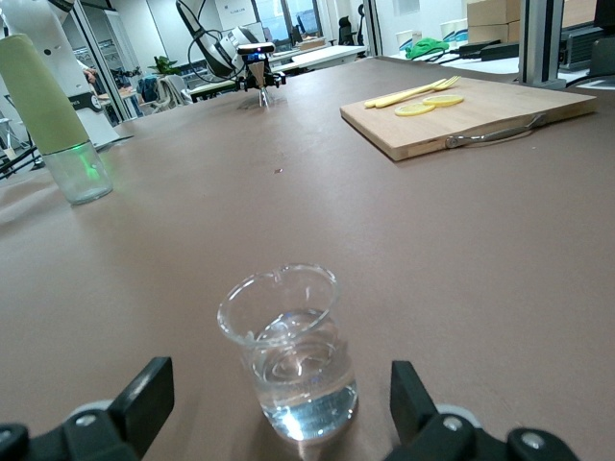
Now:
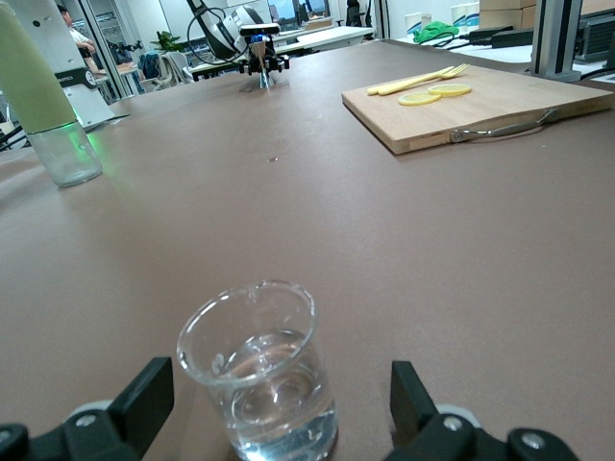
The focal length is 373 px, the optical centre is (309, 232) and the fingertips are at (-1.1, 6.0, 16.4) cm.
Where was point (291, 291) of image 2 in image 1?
[315, 272]
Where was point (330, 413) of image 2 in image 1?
[348, 389]
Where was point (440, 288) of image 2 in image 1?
[443, 275]
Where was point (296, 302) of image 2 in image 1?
[319, 282]
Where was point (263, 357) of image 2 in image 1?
[291, 332]
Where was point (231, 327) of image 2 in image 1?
[259, 308]
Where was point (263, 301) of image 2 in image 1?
[288, 283]
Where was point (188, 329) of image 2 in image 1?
[226, 303]
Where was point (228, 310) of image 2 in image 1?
[255, 292]
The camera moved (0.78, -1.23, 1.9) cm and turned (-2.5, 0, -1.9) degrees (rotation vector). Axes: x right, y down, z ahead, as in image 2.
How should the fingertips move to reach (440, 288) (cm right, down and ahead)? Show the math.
Match in image 1: (443, 275)
Lens distortion: small
Corrected for the turn = (443, 275) rotated by (2.5, 0, 1.9) degrees = (441, 263)
Parallax in y = 263 − 288 = -25 px
Pixels from centre = 263 − 232 = 31 px
Depth = (focal length × move down − pixels from centre × move ahead) ÷ parallax = (373 × (-1.23) − 31 × 1.9) ÷ (-25) = (-458.79 − 58.9) ÷ (-25) = -517.69 ÷ (-25) = 20.7 cm
Right of the camera = (x − centre x) × depth ÷ focal length = (440 − 309) × 20.7 ÷ 373 = 7.3 cm
Down from the camera = (y − centre y) × depth ÷ focal length = (288 − 232) × 20.7 ÷ 373 = 3.1 cm
From the fingertips = (right, down, depth) − fingertips = (7.3, 3.1, 20.7) − (-1.1, 6.0, 16.4) = (8.4, -2.9, 4.3) cm
Between the fingers? no
